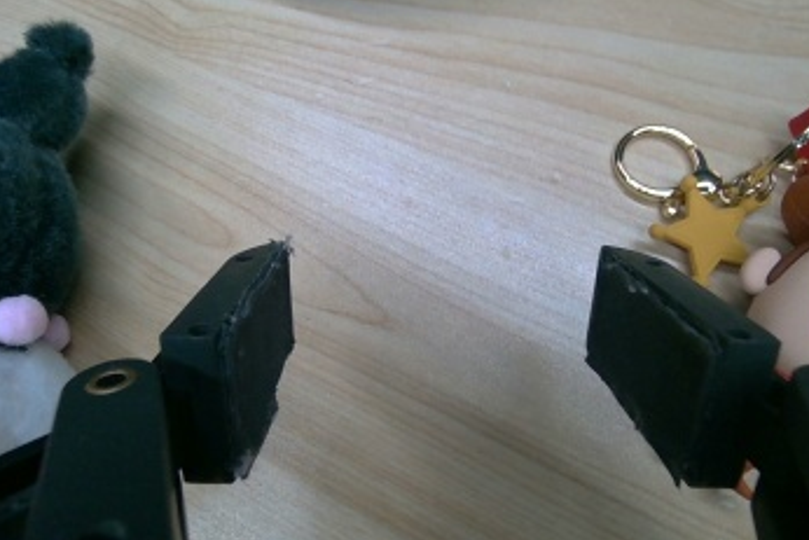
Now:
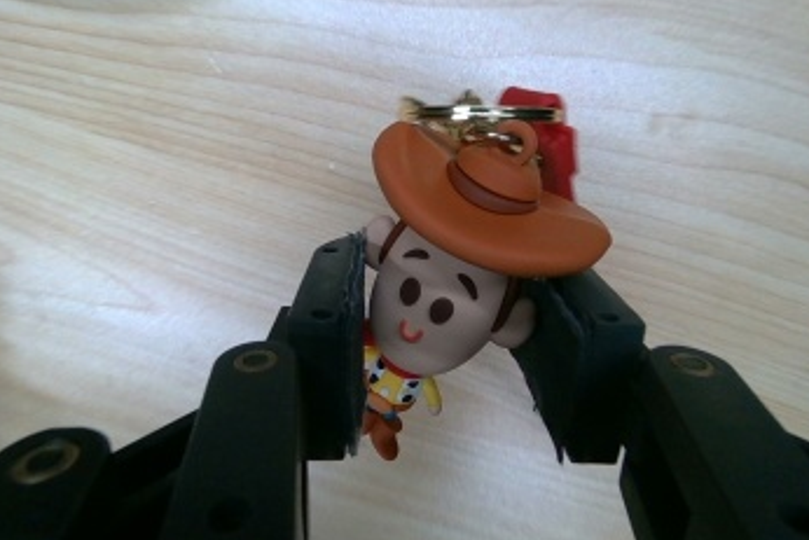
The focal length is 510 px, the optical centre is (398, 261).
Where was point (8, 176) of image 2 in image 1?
[253, 157]
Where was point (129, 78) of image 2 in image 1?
[407, 82]
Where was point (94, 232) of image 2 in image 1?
[335, 225]
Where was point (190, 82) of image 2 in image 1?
[471, 92]
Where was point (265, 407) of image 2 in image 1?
on the gripper
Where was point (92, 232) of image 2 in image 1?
[332, 225]
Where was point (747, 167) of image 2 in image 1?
out of view
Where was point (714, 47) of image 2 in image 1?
out of view
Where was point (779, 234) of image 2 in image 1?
out of view
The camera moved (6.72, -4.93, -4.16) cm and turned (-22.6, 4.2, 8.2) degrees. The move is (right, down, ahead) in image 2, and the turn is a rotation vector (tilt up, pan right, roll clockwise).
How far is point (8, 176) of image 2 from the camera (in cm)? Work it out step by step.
Match in image 1: (253, 157)
Lens distortion: small
With the camera's turn undone = (253, 157) rotated by (22.6, -4.2, -8.2) degrees = (149, -59)
Shift in y = -59 - 176 = -235 px
Pixels from centre = -59 - 261 = -320 px
Depth = (focal length * move down - pixels from centre * move ahead) / shift = (510 * (-4.93) - (-320) * (-4.16)) / (-235) = (-2514.3 - 1331.2) / (-235) = -3845.5 / (-235) = 16.4 cm
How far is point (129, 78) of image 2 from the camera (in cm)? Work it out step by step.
Match in image 1: (407, 82)
Lens distortion: small
With the camera's turn undone = (407, 82) rotated by (22.6, -4.2, -8.2) degrees = (317, -194)
Shift in y = -194 - 78 = -272 px
Pixels from centre = -194 - 261 = -455 px
Depth = (focal length * move down - pixels from centre * move ahead) / shift = (510 * (-4.93) - (-455) * (-4.16)) / (-272) = (-2514.3 - 1892.8) / (-272) = -4407.1 / (-272) = 16.2 cm
